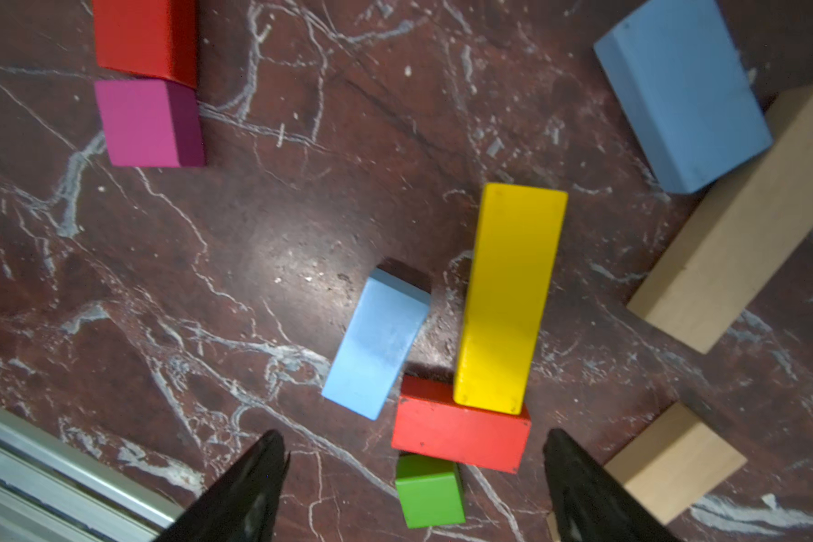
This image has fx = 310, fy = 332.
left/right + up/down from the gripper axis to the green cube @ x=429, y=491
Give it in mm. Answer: Right 7 mm, down 72 mm.
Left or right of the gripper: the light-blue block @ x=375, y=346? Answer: Left.
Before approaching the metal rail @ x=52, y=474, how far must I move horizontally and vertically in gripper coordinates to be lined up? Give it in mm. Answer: Left 226 mm, down 105 mm.
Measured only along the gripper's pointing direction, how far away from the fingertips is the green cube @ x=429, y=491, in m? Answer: 0.028 m.
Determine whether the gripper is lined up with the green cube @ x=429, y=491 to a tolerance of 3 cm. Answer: No.
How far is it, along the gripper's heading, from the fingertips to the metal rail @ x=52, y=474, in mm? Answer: 54 mm.
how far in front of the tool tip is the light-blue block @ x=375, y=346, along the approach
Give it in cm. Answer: 4.4 cm.
